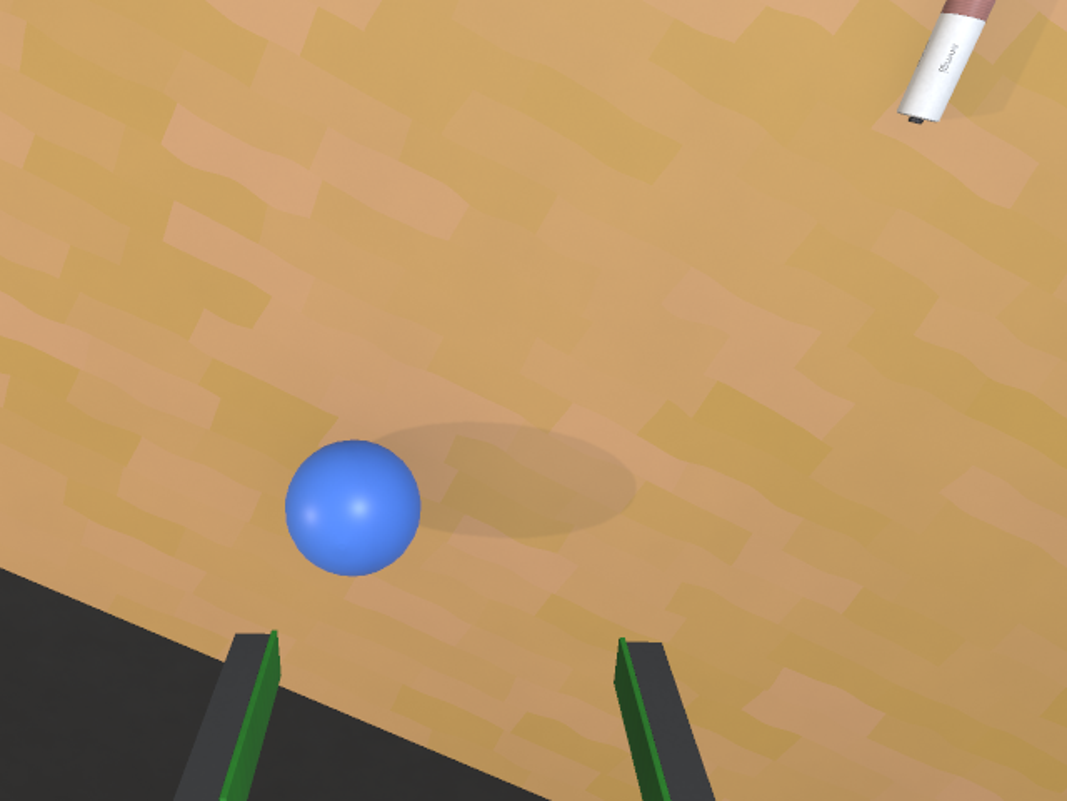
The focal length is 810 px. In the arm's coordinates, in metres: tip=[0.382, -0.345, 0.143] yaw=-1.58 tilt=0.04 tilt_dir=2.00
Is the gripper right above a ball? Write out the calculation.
Ball: pixel (352, 508)
Where the gripper would land: (466, 382)
Offset right in the image ≈ -0.032 m
Offset up in the image ≈ -0.023 m
Image right, in the arm's axes = (cos(yaw), sin(yaw)) = (cos(-1.58), sin(-1.58)) = (-0.009, -1.000)
Image up, in the arm's axes = (-sin(yaw), cos(yaw)) = (1.000, -0.009)
Move = offset right · image right + offset up · image up = -0.032 · (-0.009, -1.000) + (-0.023) · (1.000, -0.009) = (-0.023, 0.032) m
New position = tip + move = (0.382, -0.345) + (-0.023, 0.032) = (0.359, -0.313) m
Distance to move = √((-0.023)² + 0.032²) = 0.039 m
Lined up (within 0.02 m)? 0.039 ≥ 0.02, so no
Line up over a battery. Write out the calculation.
Battery: pixel (944, 59)
Where the gripper would land: (466, 382)
Offset right in the image ≈ 0.118 m
Offset up in the image ≈ 0.096 m
Image right, in the arm's axes = (cos(yaw), sin(yaw)) = (cos(-1.58), sin(-1.58)) = (-0.009, -1.000)
Image up, in the arm's axes = (-sin(yaw), cos(yaw)) = (1.000, -0.009)
Move = offset right · image right + offset up · image up = 0.118 · (-0.009, -1.000) + 0.096 · (1.000, -0.009) = (0.095, -0.119) m
New position = tip + move = (0.382, -0.345) + (0.095, -0.119) = (0.477, -0.464) m
Distance to move = √(0.095² + (-0.119)²) = 0.152 m
Lined up to begin with (within 0.02 m)? 0.152 ≥ 0.02, so no
